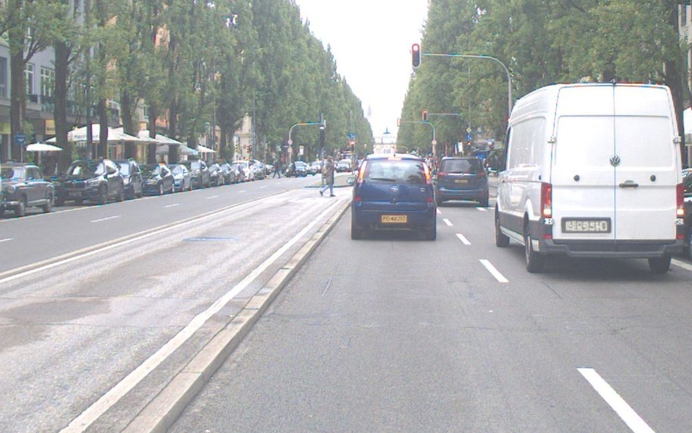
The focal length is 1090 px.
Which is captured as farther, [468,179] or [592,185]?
[468,179]

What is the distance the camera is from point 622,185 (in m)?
14.1

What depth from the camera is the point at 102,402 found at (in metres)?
6.62

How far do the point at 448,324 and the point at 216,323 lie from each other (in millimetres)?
2177

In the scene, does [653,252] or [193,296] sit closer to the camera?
[193,296]

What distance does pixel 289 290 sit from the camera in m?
13.1

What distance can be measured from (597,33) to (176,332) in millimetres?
30978

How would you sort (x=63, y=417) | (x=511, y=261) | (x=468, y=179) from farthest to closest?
(x=468, y=179), (x=511, y=261), (x=63, y=417)

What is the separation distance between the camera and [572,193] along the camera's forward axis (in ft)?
46.4

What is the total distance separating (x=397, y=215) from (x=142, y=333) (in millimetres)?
12059

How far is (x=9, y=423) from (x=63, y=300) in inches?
205

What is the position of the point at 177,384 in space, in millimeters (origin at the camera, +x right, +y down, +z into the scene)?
(-1087, 1030, 7200)

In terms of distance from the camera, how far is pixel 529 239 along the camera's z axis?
51.7 ft

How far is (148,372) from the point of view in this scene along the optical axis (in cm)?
754

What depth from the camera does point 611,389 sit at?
291 inches

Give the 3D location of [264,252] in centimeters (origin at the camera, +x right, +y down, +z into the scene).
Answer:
(-125, 53, 1705)

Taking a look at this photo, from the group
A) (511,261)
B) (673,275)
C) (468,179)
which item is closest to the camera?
(673,275)

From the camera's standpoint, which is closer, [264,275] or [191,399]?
[191,399]

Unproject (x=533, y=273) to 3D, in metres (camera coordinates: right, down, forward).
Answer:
(2.58, 0.76, 14.93)

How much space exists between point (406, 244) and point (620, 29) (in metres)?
20.4

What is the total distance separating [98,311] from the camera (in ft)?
34.2

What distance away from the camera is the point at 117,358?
798 centimetres

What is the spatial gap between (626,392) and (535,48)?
54065 millimetres
